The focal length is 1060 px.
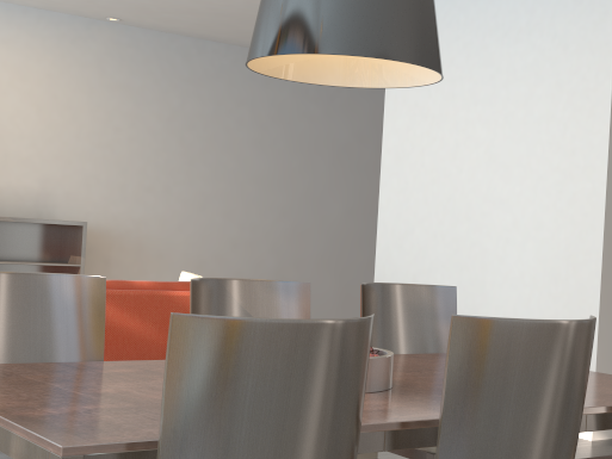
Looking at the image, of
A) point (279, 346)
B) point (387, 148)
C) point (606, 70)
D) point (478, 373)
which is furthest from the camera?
point (387, 148)

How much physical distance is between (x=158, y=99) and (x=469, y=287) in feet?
15.9

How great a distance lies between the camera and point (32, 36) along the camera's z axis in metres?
10.2

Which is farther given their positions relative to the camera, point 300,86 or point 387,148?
point 300,86

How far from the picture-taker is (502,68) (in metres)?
7.10

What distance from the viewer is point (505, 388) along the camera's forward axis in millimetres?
2361

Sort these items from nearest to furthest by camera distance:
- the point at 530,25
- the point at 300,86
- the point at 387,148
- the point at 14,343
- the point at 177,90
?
the point at 14,343, the point at 530,25, the point at 387,148, the point at 177,90, the point at 300,86

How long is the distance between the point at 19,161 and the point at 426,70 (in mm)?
7648

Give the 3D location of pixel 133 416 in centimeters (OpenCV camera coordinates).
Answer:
(-37, 41, 233)

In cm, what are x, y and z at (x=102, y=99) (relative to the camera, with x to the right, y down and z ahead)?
(-199, -128, 1061)

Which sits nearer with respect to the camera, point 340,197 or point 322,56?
point 322,56

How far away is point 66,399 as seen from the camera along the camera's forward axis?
2511 mm

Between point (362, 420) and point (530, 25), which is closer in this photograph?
point (362, 420)

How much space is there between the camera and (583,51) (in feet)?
21.3

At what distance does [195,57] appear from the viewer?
36.6 feet

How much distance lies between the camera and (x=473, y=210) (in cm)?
727

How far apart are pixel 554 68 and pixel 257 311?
12.1 ft

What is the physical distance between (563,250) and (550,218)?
0.78 feet

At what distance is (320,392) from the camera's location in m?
2.04

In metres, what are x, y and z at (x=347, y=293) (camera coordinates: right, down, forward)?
(0.49, 0.75, 12.33)

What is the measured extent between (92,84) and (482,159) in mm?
4782

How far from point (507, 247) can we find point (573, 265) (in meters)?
0.59

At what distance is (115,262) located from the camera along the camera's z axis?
1073cm
